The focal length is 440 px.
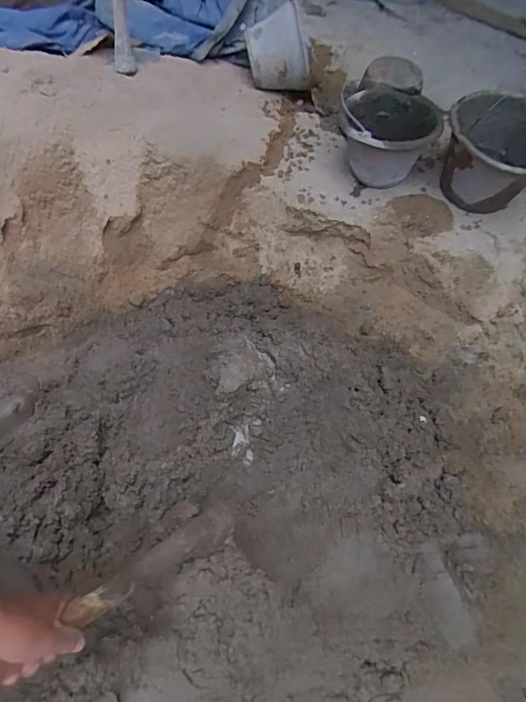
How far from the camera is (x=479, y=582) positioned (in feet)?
2.722

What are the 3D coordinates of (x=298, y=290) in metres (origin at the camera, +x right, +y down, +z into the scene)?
(0.101, -0.171, 1.230)

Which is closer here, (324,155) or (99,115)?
(99,115)

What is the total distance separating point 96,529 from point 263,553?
1.051 ft

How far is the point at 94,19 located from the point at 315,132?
0.851 m

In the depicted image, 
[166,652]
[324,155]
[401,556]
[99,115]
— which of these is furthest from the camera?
[324,155]

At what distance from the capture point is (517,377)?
1073mm

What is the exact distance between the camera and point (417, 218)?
3.785 ft

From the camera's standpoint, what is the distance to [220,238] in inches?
48.49

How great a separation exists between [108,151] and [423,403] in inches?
39.11

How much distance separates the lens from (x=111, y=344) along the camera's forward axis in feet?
3.628

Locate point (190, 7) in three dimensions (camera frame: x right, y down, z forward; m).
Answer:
(-0.258, -1.218, 1.552)

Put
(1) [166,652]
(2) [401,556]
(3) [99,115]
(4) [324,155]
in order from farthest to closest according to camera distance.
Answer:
(4) [324,155], (3) [99,115], (2) [401,556], (1) [166,652]

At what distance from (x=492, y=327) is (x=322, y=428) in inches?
21.69

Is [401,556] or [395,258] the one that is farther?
[395,258]

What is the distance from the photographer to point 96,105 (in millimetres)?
1083

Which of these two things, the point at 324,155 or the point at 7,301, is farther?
the point at 324,155

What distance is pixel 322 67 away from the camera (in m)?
1.454

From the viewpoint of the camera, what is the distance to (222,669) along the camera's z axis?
2.166 feet

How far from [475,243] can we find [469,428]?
0.471m

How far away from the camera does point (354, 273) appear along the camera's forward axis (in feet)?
4.041

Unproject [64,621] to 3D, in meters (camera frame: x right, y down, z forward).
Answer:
(-0.234, 0.319, 0.515)

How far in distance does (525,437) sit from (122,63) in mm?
1450
